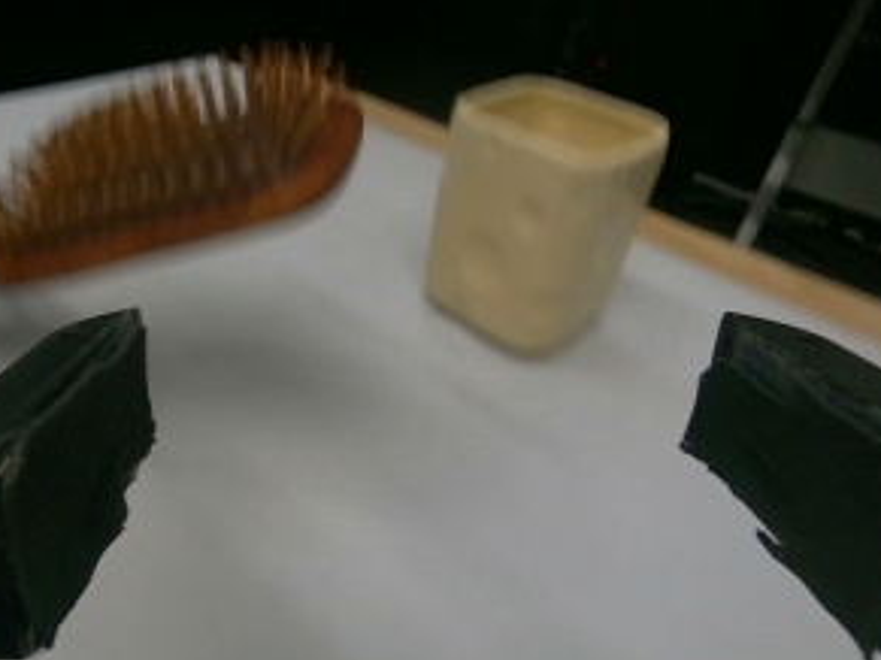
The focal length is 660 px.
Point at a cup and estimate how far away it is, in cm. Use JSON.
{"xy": [555, 149], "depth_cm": 27.3}
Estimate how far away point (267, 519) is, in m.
0.247
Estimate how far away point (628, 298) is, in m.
0.392
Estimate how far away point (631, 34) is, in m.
1.611
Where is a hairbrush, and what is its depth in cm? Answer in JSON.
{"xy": [204, 152], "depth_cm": 20.8}
